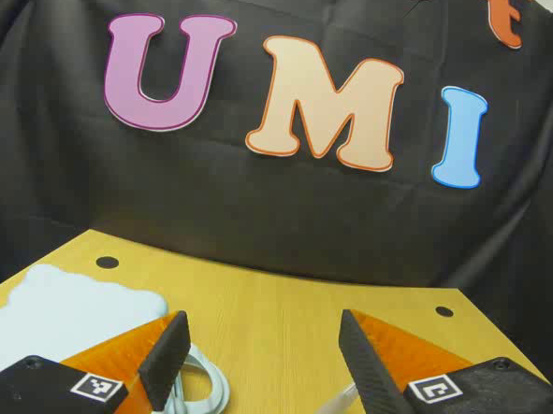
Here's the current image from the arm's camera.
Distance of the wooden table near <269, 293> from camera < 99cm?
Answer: yes
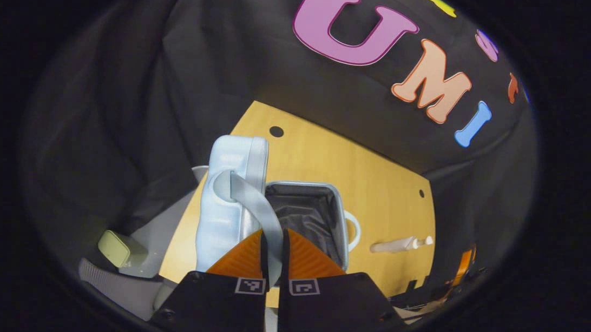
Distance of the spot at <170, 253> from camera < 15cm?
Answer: no
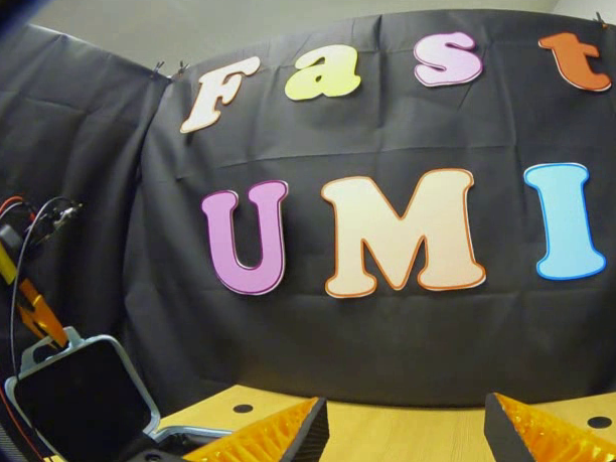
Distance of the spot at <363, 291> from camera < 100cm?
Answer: yes
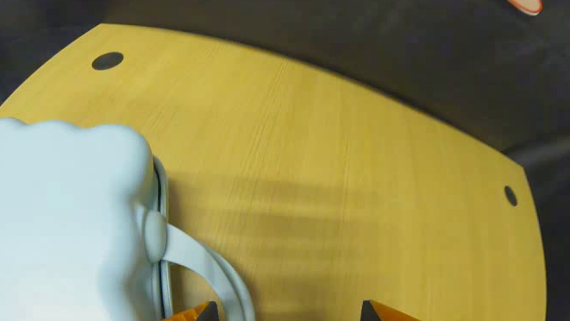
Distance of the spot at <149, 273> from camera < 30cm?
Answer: yes
